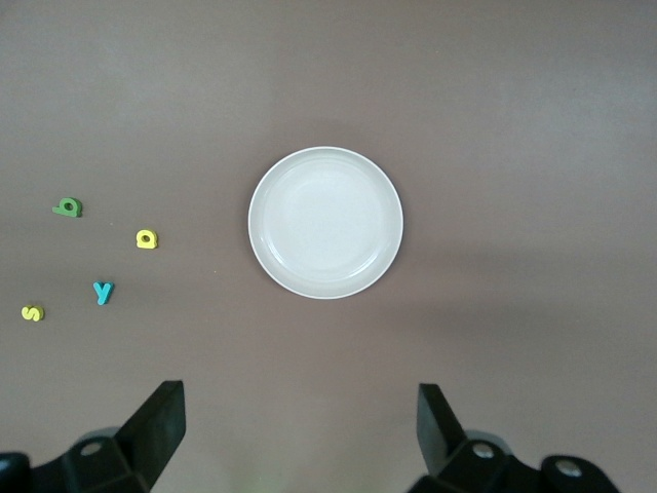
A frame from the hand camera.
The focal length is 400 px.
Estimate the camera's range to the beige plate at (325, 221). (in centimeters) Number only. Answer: 52.8
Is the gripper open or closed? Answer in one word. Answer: Open
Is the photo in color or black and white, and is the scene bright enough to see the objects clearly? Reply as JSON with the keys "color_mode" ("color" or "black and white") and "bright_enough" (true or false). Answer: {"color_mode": "color", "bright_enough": true}
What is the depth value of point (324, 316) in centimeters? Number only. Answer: 56.1
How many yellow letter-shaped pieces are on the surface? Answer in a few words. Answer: Two yellow pieces
